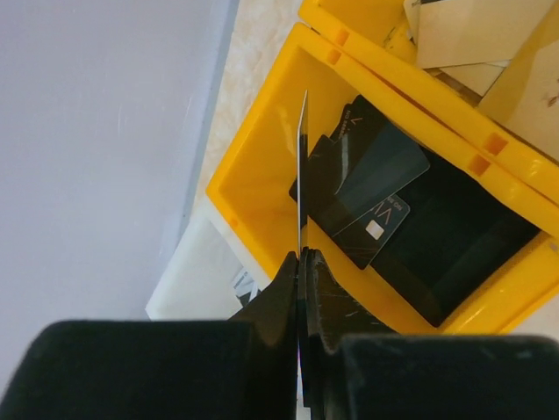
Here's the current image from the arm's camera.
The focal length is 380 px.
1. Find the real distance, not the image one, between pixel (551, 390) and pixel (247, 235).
20.2 centimetres.
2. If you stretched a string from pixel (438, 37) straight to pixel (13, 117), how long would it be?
29.4 centimetres.
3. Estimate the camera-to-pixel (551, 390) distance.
3.0 centimetres.
